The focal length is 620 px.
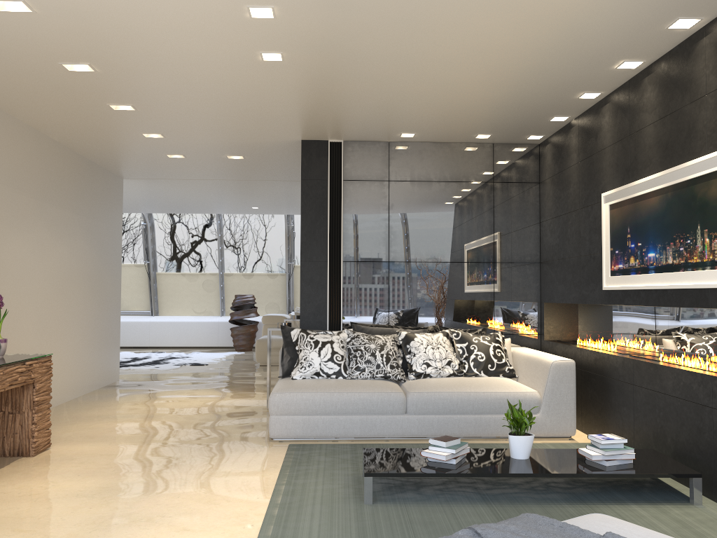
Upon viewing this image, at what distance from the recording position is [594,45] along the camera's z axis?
4.15 m

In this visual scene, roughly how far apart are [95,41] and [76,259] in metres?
3.86

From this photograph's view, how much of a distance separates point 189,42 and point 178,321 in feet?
35.1

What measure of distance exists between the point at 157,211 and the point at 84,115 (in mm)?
6941

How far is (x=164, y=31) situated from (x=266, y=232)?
1031 cm

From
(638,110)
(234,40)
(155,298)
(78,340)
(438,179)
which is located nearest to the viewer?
(234,40)

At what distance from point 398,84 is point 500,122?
150cm

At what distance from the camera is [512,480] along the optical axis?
13.5 feet

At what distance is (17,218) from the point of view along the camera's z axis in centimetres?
594

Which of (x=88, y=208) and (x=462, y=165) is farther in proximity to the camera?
(x=88, y=208)

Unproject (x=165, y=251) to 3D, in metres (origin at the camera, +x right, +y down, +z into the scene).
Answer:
(-4.42, -0.39, 14.22)

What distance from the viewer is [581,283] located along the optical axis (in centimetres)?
566

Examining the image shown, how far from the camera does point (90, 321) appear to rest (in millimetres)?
7796

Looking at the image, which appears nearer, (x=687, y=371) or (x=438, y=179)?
(x=687, y=371)

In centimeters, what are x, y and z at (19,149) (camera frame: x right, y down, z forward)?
(-326, -115, 599)

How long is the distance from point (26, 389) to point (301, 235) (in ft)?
9.87

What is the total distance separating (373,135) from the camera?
650cm

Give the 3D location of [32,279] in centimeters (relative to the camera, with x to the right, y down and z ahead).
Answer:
(-328, 10, 626)

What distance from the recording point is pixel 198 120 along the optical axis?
5.98m

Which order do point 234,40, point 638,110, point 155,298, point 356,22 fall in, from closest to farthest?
1. point 356,22
2. point 234,40
3. point 638,110
4. point 155,298

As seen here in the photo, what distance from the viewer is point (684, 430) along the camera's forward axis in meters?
4.01

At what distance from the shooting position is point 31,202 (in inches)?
245

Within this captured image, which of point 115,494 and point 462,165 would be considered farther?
point 462,165
